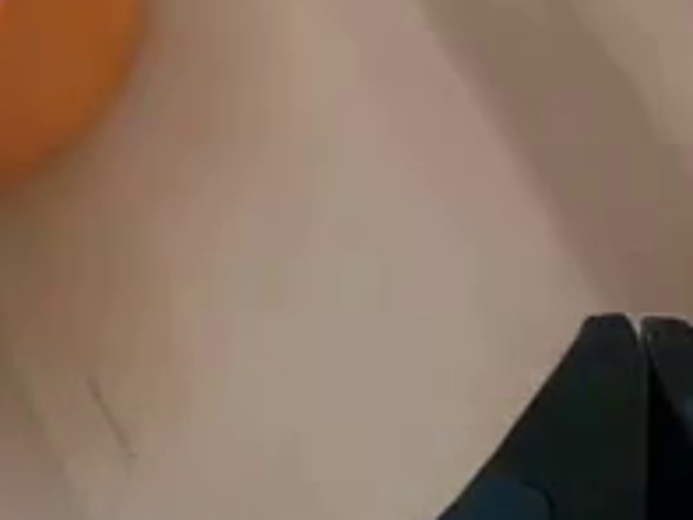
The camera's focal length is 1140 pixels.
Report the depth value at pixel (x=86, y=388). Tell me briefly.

Seen from the camera, pixel (x=86, y=388) lies at a depth of 9.7 inches.

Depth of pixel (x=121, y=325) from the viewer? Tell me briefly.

Looking through the camera, pixel (x=121, y=325) is about 9.6 inches away.

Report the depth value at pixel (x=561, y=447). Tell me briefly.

Pixel (x=561, y=447) sits 3.0 inches from the camera.

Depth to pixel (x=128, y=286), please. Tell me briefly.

Pixel (x=128, y=286) is at a depth of 9.6 inches.

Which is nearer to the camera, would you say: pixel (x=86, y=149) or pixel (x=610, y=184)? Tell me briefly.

Pixel (x=86, y=149) and pixel (x=610, y=184) differ in depth, and the closer of them is pixel (x=610, y=184).

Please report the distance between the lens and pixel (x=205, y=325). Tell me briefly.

From the lens, pixel (x=205, y=325) is about 9.3 inches away.

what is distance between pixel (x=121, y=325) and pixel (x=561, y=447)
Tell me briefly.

Pixel (x=121, y=325) and pixel (x=561, y=447) sit about 7.0 inches from each other.

